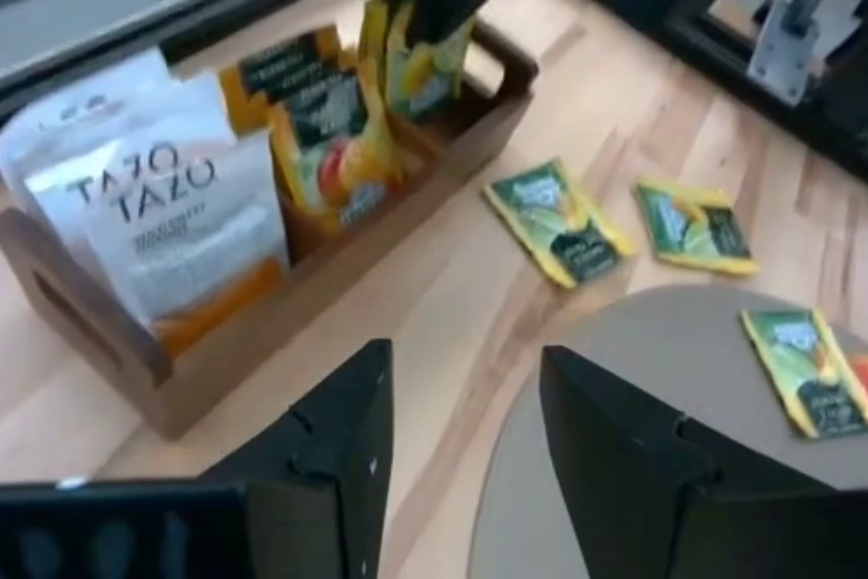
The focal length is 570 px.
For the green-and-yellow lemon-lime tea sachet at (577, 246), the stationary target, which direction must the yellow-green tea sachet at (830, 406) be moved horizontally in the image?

left

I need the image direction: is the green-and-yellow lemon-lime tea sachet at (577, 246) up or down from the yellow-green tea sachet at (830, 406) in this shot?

up

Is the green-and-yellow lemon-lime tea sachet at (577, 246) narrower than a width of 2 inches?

no

